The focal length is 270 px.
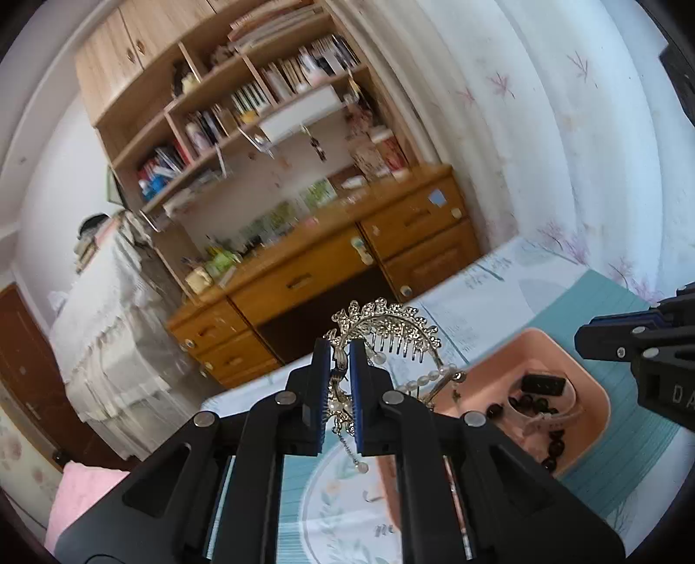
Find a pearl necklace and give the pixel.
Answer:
(428, 380)

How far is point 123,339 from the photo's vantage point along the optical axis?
2.786 ft

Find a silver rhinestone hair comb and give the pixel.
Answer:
(391, 326)

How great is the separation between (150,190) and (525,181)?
1390mm

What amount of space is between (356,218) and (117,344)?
1.165 metres

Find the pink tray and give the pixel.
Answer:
[592, 385]

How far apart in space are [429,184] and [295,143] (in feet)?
2.397

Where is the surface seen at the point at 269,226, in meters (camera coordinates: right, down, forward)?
(-0.357, -0.233, 1.290)

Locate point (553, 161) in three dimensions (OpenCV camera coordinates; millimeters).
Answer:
(364, -192, 322)

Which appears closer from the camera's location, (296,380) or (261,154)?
(296,380)

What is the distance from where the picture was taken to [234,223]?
127.2 centimetres

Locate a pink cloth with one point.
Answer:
(83, 499)

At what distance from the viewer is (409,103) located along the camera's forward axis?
0.790 meters

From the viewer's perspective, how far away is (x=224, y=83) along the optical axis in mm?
821

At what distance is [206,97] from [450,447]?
1273 millimetres

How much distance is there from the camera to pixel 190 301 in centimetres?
99.7

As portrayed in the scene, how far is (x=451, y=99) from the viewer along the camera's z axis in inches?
20.35

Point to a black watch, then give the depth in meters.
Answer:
(543, 384), 0.156 meters

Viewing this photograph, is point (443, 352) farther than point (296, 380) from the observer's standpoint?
Yes

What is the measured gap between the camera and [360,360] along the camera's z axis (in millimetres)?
103

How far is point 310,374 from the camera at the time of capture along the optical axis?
0.093 metres

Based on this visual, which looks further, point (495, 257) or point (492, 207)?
point (492, 207)
